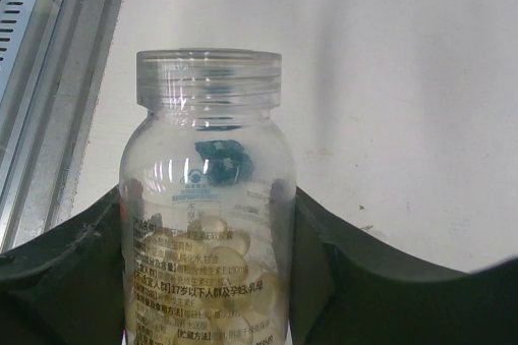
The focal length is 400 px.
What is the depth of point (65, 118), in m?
0.353
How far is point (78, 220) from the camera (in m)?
0.102
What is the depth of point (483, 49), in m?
0.363
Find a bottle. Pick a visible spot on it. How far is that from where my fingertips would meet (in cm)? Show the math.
Where the fingertips would meet: at (208, 189), depth ≈ 14.9 cm
Bottle: at (209, 182), depth ≈ 9.4 cm
Ahead = object depth − fingertip depth = 9.4 − 14.9 = -5.5 cm
Right of the fingertips ≈ 0.1 cm
Down from the fingertips ≈ -0.8 cm
Total distance = √(ahead² + right² + down²) = √((-5.5)² + 0.1² + (-0.8)²) = 5.6 cm
